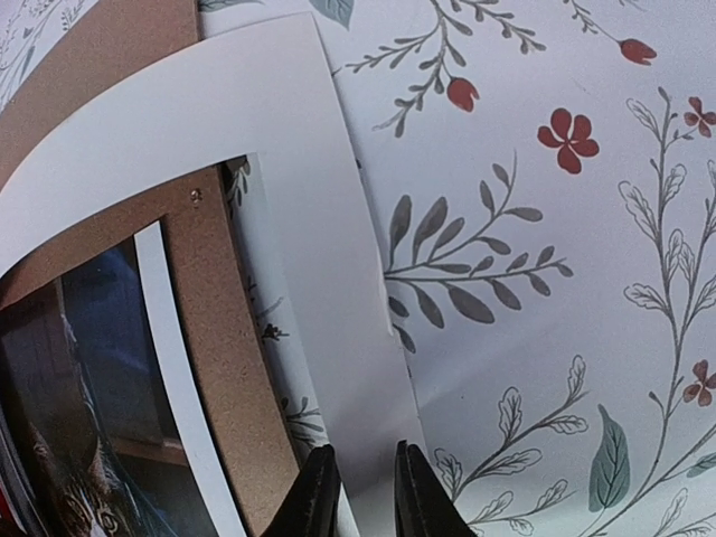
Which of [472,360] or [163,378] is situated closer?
[472,360]

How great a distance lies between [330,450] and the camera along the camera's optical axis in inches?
3.53

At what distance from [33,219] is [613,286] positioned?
0.768 ft

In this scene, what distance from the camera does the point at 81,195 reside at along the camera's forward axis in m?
0.127

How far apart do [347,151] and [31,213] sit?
0.162 m

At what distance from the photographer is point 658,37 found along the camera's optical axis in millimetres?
75

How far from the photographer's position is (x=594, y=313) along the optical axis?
84 millimetres

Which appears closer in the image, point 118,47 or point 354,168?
point 354,168

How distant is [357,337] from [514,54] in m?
0.090

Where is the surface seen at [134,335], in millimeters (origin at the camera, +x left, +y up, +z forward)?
(82, -25, 121)

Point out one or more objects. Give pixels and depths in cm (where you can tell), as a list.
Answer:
- window [214,291]
- flowered tablecloth [537,281]: 8.9 cm

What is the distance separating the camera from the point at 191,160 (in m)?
0.113

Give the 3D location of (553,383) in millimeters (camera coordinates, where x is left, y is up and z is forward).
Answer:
(-50, -30, 87)

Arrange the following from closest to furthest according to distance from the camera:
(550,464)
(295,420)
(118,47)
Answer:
(550,464) < (295,420) < (118,47)

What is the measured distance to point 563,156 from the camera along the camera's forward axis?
86mm

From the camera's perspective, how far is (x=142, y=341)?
0.119m

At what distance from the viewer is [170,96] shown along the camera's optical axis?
0.115 m

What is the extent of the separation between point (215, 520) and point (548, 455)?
11.6 cm
